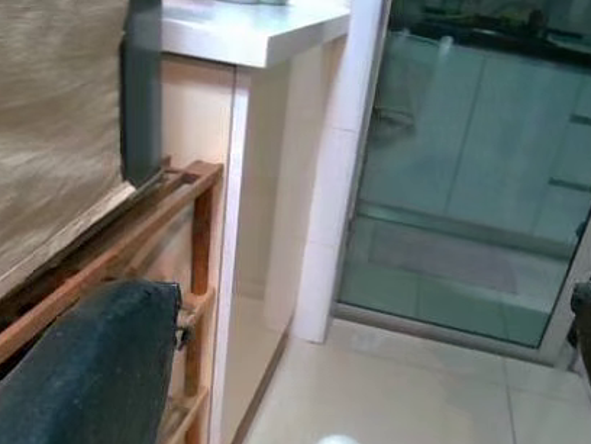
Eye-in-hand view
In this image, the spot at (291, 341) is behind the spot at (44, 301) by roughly 92.4 cm.
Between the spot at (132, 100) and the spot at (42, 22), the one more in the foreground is the spot at (42, 22).
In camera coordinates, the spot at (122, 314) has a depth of 8.0 cm.
